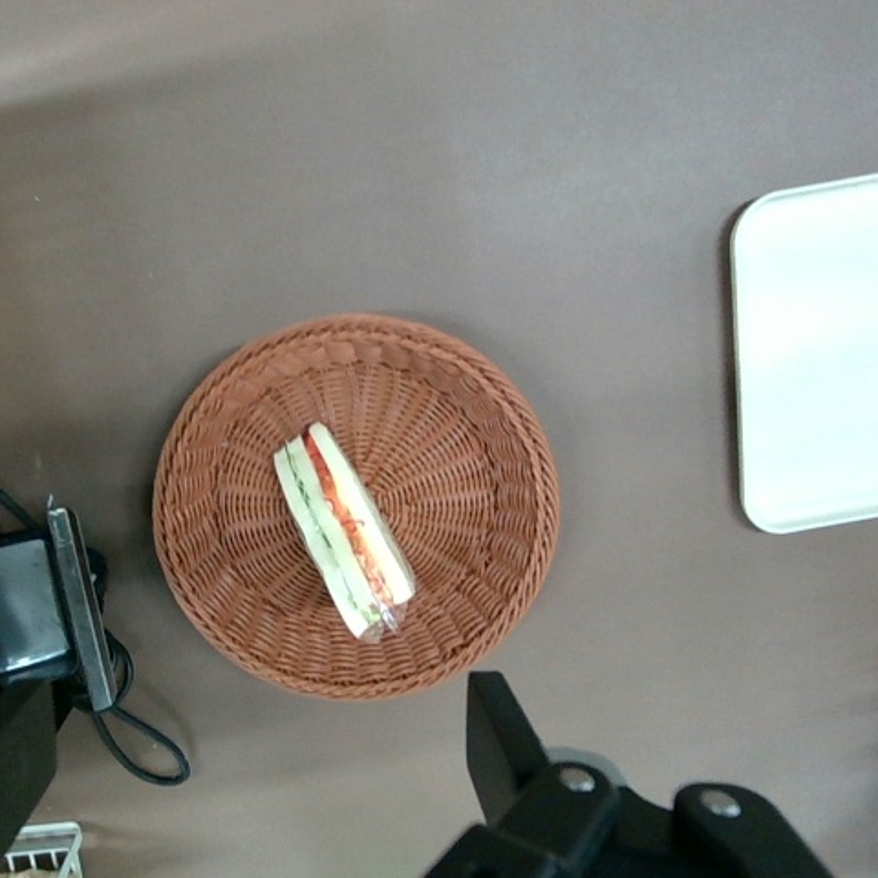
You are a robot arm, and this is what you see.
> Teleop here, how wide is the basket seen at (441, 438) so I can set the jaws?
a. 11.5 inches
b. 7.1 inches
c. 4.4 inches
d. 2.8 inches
a. 11.5 inches
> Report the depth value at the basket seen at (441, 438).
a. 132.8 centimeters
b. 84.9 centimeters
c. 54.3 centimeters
c. 54.3 centimeters
